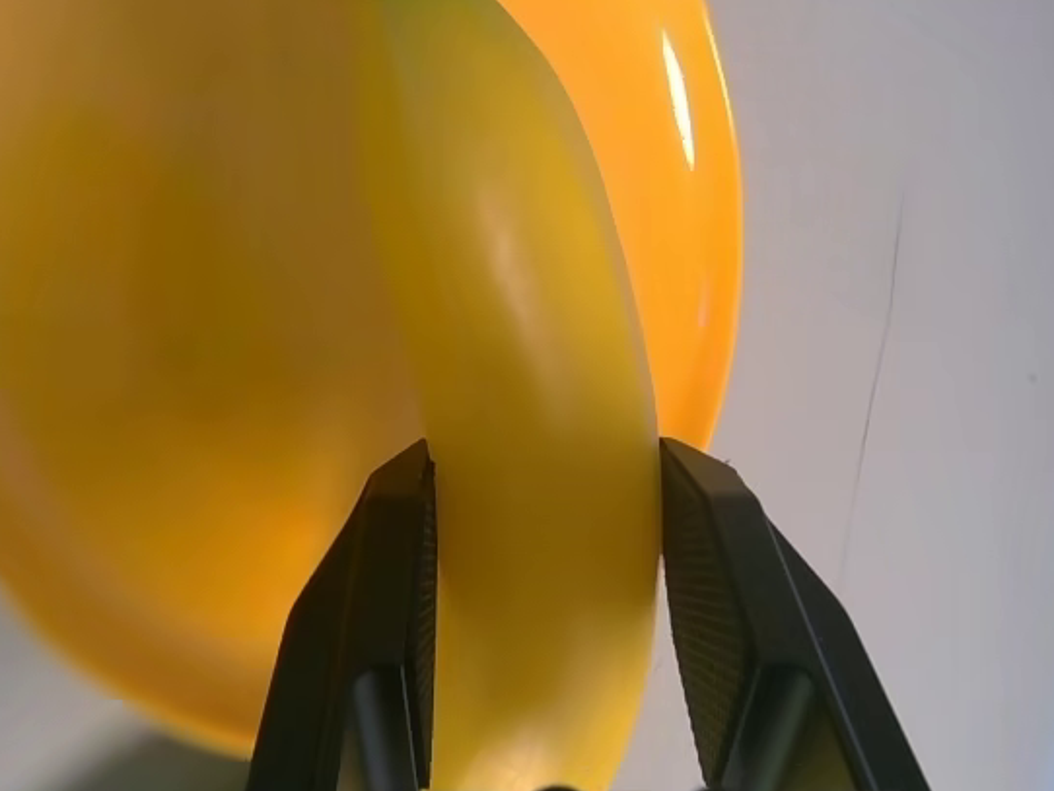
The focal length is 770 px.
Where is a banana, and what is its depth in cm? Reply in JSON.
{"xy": [524, 401], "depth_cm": 10.5}
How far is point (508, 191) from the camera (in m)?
0.101
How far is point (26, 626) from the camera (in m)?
0.127
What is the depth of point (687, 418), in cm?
21.8
